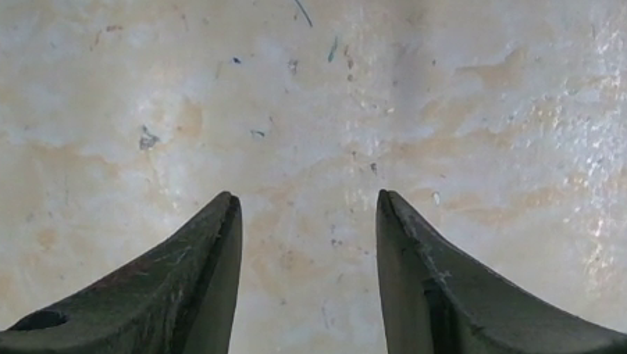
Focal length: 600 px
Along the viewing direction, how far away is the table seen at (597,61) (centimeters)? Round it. 23 centimeters
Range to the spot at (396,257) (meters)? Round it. 0.11 meters
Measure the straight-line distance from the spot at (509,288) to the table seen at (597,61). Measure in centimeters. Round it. 17 centimeters
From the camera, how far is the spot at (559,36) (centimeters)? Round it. 23 centimeters
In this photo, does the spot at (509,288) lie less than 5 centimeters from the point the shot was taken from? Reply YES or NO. NO
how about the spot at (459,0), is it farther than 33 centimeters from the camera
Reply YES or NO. NO
